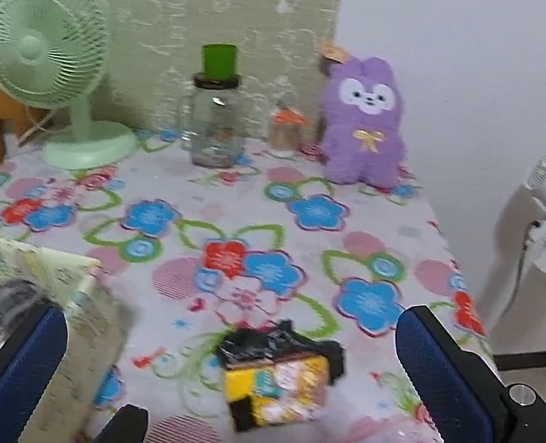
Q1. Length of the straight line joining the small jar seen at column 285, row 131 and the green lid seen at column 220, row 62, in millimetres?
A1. The distance is about 160 mm.

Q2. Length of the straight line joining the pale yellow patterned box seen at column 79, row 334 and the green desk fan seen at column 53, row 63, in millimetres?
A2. The distance is about 389 mm.

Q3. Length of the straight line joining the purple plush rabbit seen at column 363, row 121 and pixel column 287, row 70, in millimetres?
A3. The distance is about 177 mm.

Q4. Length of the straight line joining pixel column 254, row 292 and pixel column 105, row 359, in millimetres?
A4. The distance is about 166 mm.

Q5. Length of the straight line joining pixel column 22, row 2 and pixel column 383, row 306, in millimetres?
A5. The distance is about 574 mm.

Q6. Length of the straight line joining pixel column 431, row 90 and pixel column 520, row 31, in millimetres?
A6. The distance is about 225 mm.

